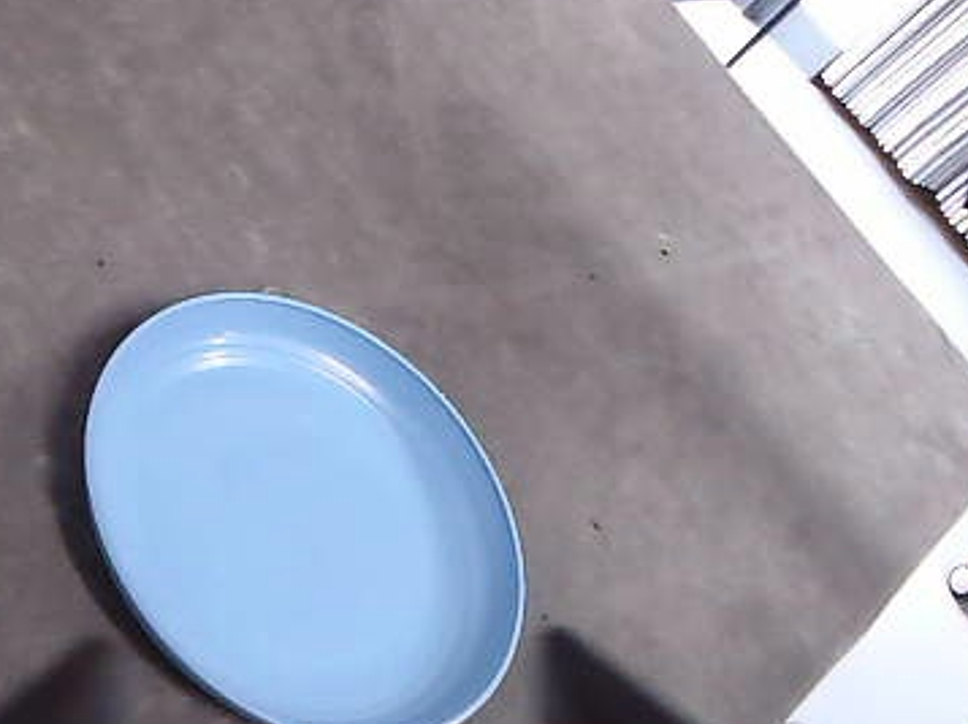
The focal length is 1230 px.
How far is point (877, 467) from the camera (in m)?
0.790
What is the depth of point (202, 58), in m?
0.644
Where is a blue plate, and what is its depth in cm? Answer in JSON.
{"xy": [307, 532], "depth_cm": 49.8}
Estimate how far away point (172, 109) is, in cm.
60.9
